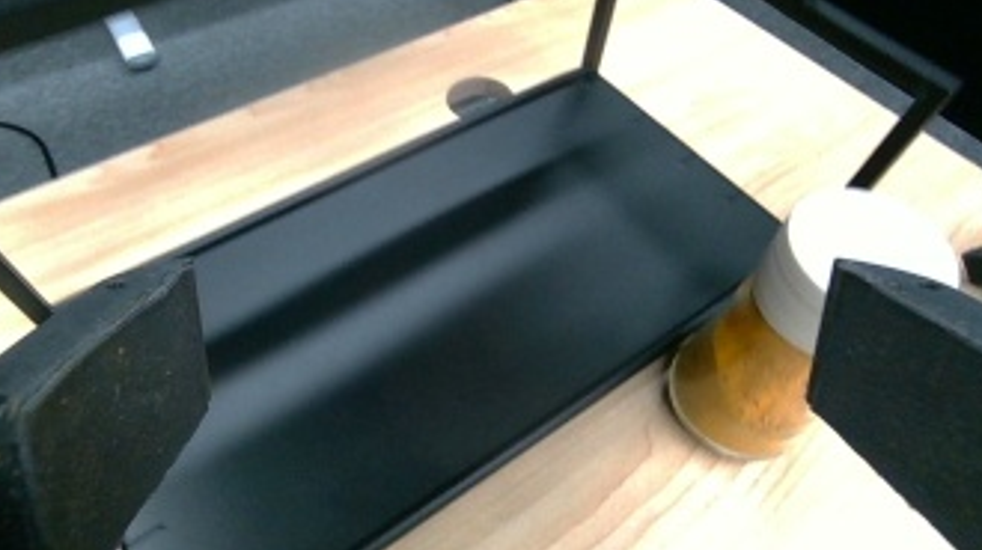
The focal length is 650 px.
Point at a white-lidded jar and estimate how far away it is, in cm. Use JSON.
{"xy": [775, 337], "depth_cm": 24.1}
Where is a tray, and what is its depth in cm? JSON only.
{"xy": [450, 292], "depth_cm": 34.6}
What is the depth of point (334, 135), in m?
0.429
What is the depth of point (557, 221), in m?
0.378
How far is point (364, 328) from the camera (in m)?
0.331
